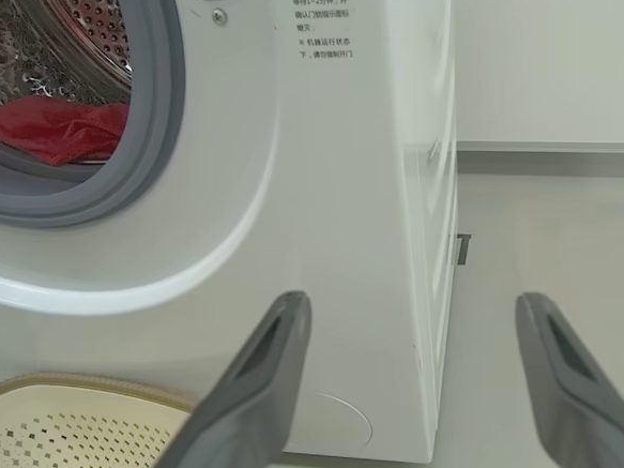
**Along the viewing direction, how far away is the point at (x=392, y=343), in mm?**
378

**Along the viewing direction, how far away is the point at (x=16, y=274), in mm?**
461

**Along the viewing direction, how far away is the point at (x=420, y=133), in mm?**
344

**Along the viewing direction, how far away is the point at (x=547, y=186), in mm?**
856

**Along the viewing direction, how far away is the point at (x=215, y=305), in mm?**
400

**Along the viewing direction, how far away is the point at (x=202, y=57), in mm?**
306

